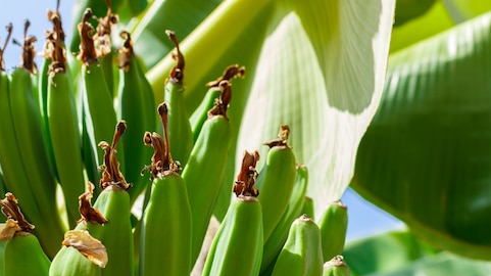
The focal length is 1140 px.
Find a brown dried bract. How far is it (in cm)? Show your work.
Pixel: (160, 147)
Edge pixels: (160, 104), (161, 174)
Size in the image = √((161 − 160)² + (174 − 104)²) = 70 px
Physical size ≈ 4.2 cm
Distance = focal length × physical size / size in the image = 1140 × 4.2 / 70 = 68.4 cm
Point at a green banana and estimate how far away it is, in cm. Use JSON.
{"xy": [163, 261], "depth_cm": 67.9}
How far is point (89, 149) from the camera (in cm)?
82.0
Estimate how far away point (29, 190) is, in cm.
80.9
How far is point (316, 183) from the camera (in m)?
0.895
